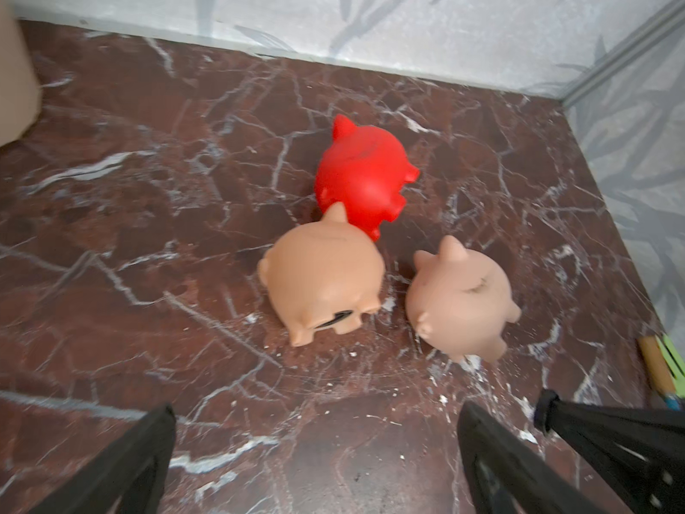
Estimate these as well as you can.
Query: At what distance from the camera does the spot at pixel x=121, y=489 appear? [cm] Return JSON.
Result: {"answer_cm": 6.7}
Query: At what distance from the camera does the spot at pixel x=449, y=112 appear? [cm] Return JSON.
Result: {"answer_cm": 54.4}
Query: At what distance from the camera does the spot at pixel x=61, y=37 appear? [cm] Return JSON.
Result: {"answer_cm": 30.7}
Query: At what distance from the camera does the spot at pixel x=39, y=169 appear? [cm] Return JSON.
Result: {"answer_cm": 26.1}
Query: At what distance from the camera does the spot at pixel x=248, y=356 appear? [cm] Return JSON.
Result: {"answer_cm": 29.2}
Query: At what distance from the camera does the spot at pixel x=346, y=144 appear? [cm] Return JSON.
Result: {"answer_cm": 31.4}
